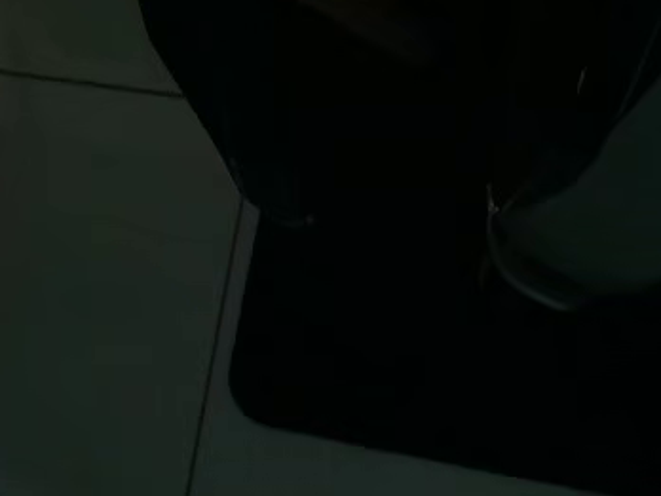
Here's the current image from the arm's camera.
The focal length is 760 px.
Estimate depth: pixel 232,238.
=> 58.4 cm.
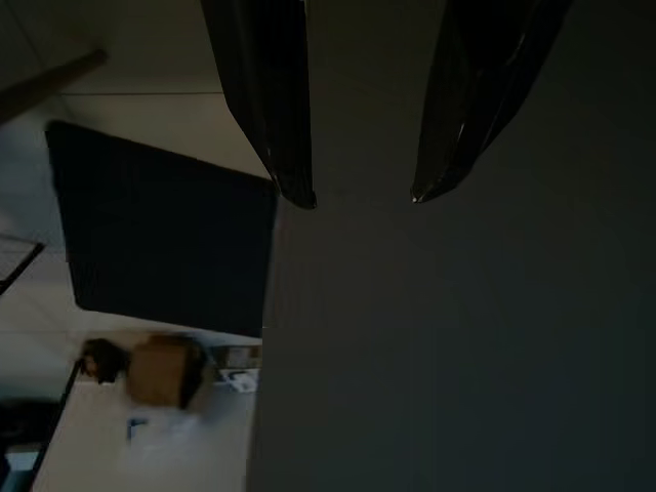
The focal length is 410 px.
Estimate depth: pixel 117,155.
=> 88.2 cm.
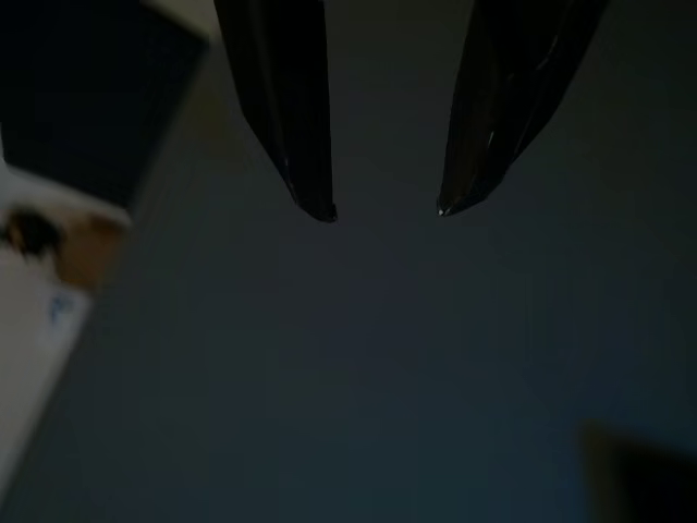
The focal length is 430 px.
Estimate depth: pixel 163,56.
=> 90.7 cm.
